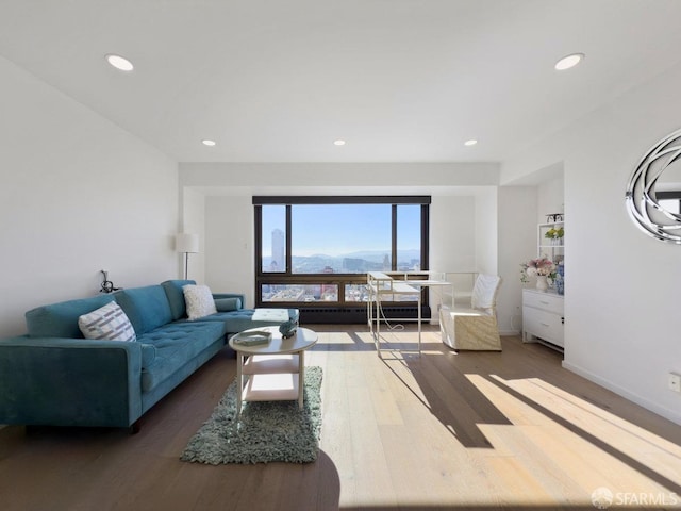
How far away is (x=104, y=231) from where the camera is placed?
9.00 feet

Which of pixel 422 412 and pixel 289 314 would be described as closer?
pixel 422 412

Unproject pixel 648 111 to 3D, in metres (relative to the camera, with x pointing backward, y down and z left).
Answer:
(-2.12, -1.12, -2.40)

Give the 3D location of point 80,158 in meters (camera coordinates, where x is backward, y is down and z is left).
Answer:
(-2.47, -0.88, 2.36)

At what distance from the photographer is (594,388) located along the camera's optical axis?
7.98 ft

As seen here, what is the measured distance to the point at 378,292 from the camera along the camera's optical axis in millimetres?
3273

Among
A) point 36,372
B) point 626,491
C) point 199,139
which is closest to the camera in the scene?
point 626,491

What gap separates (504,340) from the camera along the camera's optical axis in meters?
3.82

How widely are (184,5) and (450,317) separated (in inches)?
146

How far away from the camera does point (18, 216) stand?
201cm

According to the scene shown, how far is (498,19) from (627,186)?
5.89 ft

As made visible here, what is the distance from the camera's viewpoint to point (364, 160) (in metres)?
3.93

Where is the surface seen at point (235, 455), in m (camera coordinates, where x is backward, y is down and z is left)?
(-1.59, 1.16, 0.61)

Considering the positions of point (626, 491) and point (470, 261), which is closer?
point (626, 491)

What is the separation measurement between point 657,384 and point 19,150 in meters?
5.07

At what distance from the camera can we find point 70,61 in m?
1.91

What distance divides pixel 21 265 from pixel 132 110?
5.21 feet

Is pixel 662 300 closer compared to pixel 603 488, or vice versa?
pixel 603 488

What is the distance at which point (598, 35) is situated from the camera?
5.47 ft

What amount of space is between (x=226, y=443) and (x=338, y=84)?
104 inches

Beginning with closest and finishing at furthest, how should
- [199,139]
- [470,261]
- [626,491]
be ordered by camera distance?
[626,491] < [199,139] < [470,261]

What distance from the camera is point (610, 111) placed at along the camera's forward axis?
2406 mm

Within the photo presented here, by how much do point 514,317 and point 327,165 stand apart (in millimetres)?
3583
